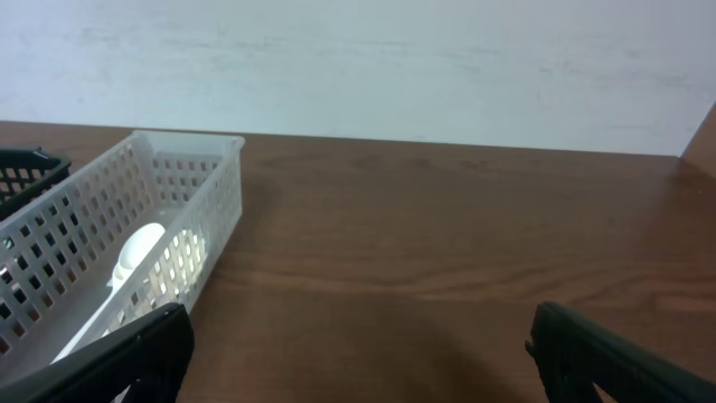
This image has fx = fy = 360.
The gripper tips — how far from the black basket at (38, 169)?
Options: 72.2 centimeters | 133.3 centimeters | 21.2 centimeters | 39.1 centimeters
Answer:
39.1 centimeters
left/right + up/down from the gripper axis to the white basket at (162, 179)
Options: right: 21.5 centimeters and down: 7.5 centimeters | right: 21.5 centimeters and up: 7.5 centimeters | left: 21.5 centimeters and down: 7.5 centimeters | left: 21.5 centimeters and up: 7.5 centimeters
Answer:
left: 21.5 centimeters and down: 7.5 centimeters
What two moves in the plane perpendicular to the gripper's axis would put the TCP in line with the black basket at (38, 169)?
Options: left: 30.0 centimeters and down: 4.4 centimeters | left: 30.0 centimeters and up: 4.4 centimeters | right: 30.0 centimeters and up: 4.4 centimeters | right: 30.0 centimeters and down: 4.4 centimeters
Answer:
left: 30.0 centimeters and down: 4.4 centimeters
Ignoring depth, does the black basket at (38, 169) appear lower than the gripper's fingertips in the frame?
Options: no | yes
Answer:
no
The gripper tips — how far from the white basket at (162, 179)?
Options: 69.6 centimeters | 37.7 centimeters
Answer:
37.7 centimeters
